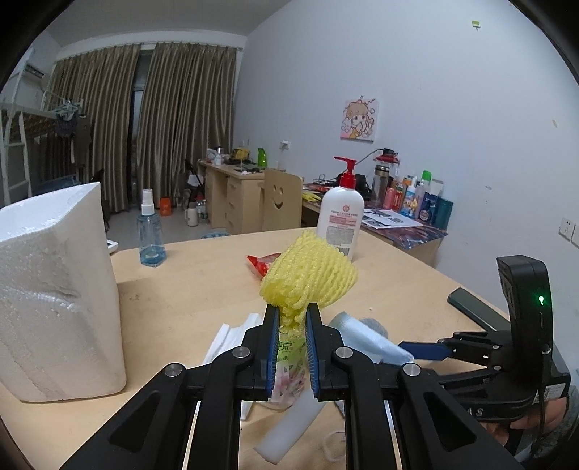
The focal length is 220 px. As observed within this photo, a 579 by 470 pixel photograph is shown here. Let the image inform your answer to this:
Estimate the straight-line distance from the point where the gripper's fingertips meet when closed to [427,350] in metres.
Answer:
0.156

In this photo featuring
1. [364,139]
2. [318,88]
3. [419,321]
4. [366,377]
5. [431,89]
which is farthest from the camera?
[318,88]

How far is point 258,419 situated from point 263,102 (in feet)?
9.288

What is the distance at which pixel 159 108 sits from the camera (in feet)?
7.494

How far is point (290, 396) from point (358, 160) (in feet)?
4.682

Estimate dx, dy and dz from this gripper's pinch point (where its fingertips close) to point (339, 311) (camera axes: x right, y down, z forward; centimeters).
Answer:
(6.6, 4.7, 16.5)

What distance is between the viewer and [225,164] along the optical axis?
230.5cm

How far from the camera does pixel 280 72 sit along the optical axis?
6.007 feet

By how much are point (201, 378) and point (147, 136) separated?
3547mm

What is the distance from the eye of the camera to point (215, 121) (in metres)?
2.891

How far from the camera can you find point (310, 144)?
1676mm

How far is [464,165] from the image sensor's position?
77.4 centimetres

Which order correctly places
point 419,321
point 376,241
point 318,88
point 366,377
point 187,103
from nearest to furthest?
point 366,377
point 419,321
point 376,241
point 318,88
point 187,103

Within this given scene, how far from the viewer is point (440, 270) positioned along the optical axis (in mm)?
974

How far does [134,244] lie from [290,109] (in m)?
2.040

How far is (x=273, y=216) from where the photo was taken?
1.125 m

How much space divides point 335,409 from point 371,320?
126 millimetres

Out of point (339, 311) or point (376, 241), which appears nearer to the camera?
point (339, 311)

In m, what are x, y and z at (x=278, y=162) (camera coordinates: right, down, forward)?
(-0.132, -0.890, 2.104)

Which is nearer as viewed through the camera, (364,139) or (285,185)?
(285,185)

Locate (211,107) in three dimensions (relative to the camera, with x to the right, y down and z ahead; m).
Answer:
(-1.229, -2.224, 2.749)

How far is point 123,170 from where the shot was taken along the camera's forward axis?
8.016ft

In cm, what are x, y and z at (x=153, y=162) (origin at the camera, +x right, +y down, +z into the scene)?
(-201.9, -130.9, 261.7)

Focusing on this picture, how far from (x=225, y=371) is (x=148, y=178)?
3.550 m

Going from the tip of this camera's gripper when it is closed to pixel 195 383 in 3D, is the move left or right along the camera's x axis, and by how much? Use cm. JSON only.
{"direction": "left", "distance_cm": 3.4}

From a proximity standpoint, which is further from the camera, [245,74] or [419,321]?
[245,74]

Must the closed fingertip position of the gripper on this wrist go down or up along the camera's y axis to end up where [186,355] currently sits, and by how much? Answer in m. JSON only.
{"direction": "down", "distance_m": 0.072}
